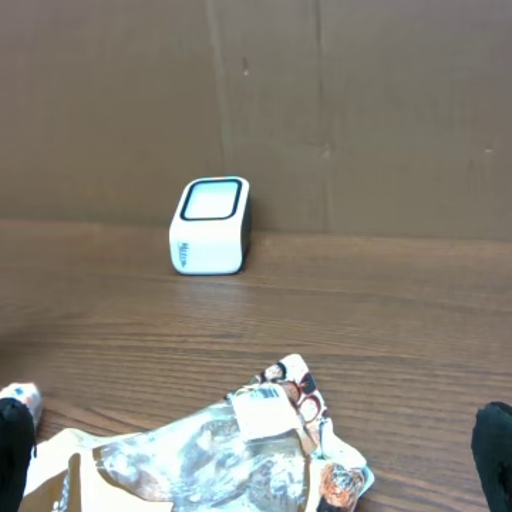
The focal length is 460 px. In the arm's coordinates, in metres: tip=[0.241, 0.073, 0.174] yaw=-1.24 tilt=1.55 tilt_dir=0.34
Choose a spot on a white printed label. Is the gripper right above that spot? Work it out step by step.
White printed label: pixel (265, 411)
Spot straight below the gripper: below the picture
Offset right in the picture ≈ -0.011 m
Offset up in the picture ≈ 0.162 m
Picture right, in the arm's axes = (cos(yaw), sin(yaw)) = (cos(-1.24), sin(-1.24)) = (0.325, -0.946)
Picture up, in the arm's axes = (-sin(yaw), cos(yaw)) = (0.946, 0.325)
Move = offset right × picture right + offset up × picture up = -0.011 × (0.325, -0.946) + 0.162 × (0.946, 0.325) = (0.150, 0.063) m
Target = tip + move = (0.241, 0.073) + (0.150, 0.063) = (0.391, 0.136) m
Distance to move = √(0.150² + 0.063²) = 0.163 m
Lined up (within 0.02 m)? 0.163 ≥ 0.02, so no
